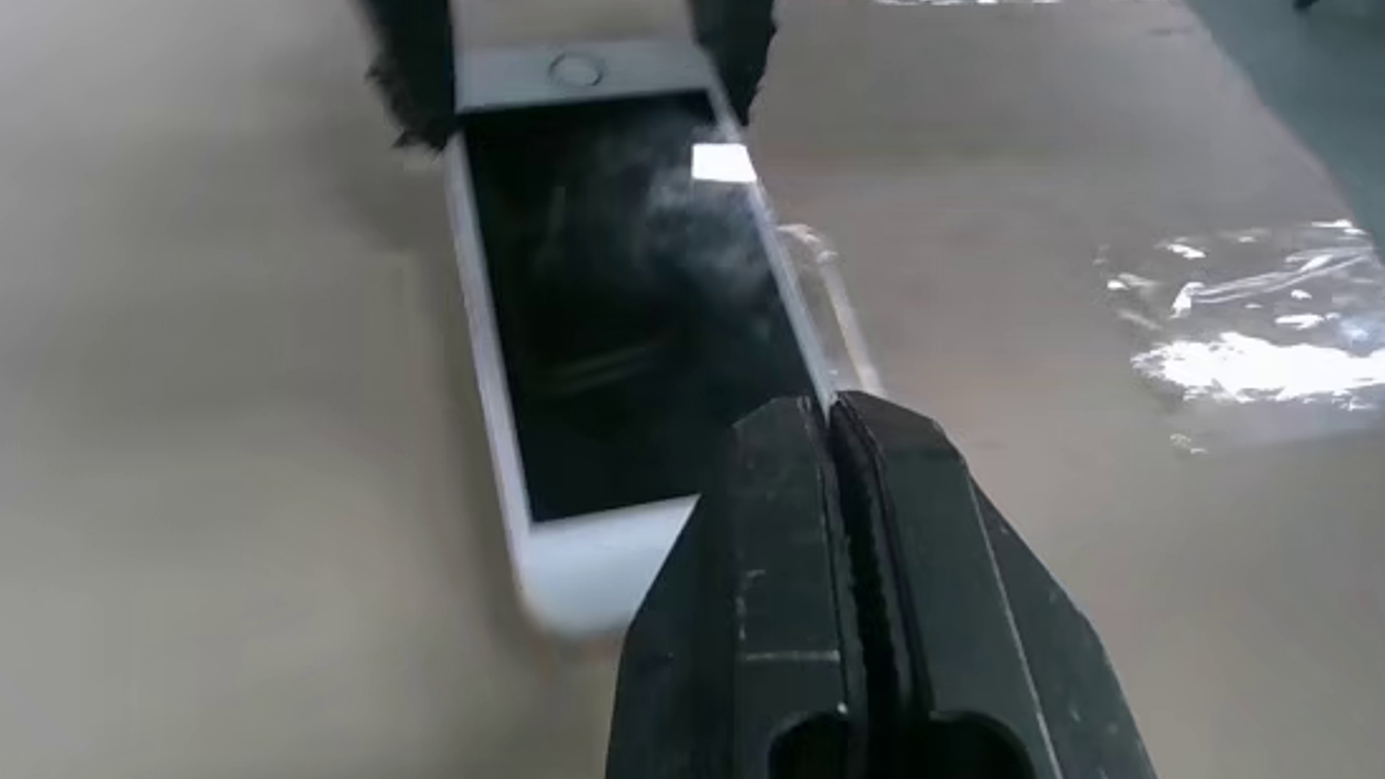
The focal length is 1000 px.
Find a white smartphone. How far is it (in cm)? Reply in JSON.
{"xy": [606, 260], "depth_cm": 17.3}
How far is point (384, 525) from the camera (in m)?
0.165
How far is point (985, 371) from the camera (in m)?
0.192
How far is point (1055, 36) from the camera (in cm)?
26.2
